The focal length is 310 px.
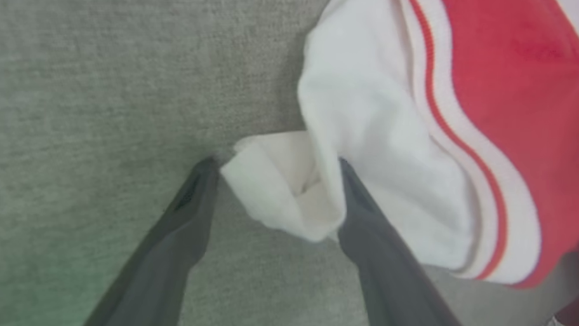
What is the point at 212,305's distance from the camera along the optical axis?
10.8 cm

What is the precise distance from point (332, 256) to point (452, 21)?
93mm

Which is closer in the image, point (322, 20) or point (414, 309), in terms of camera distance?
point (414, 309)

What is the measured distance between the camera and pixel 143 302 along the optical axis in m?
0.062

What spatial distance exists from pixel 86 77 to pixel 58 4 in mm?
18

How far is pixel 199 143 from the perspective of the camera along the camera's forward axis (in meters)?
0.090

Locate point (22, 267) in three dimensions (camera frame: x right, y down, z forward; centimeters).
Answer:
(-7.3, 2.8, 8.2)

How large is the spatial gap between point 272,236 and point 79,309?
0.062 metres

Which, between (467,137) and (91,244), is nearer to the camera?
(91,244)

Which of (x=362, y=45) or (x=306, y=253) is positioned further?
(x=306, y=253)

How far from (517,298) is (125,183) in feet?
0.721

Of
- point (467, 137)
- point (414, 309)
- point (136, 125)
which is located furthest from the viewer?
point (467, 137)

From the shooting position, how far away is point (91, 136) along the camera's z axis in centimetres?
7.9

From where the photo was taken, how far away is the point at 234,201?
9.9 centimetres

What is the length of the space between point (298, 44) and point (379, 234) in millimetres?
59

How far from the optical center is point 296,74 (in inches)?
3.72

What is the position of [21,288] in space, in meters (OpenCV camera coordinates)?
(-0.074, 0.035, 0.083)

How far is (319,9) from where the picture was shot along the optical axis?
0.303 feet

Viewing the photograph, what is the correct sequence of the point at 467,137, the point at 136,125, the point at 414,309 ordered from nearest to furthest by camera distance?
the point at 414,309 → the point at 136,125 → the point at 467,137

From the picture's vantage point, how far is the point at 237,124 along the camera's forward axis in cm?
9.2

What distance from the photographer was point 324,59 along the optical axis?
3.56 inches

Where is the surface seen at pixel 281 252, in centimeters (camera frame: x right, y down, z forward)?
(-0.3, 3.2, 11.2)
